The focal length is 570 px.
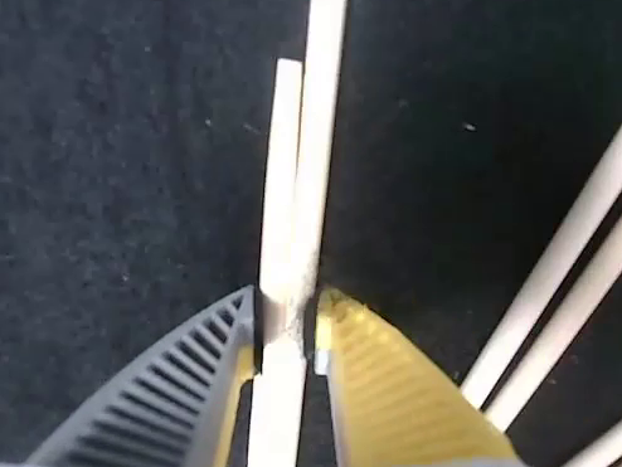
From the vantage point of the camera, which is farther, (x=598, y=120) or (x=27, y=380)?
(x=27, y=380)

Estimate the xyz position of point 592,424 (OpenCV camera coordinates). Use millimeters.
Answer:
(60, 41, 126)

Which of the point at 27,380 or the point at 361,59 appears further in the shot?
the point at 27,380

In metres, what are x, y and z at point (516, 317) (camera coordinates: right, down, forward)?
(0.040, 0.016, 0.112)

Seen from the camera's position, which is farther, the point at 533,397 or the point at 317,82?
the point at 533,397

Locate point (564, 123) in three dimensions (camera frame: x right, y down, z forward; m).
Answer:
(0.041, -0.018, 0.094)

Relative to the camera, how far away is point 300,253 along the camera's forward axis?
0.105 m

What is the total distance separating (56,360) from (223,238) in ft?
0.146

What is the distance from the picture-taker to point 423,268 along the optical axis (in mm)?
106

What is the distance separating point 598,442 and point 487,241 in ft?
0.192

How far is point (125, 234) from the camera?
10.2 centimetres

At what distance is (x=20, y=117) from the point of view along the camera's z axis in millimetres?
92

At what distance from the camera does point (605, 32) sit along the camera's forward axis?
88 mm

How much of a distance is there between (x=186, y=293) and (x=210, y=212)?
0.018 m

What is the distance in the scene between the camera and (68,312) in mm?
109

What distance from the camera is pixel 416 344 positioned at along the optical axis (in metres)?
0.115

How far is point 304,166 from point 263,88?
0.049ft

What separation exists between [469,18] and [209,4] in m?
0.039

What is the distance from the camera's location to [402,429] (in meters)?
0.088

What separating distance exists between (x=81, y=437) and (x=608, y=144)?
0.312 feet

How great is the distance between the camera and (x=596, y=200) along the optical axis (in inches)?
3.97
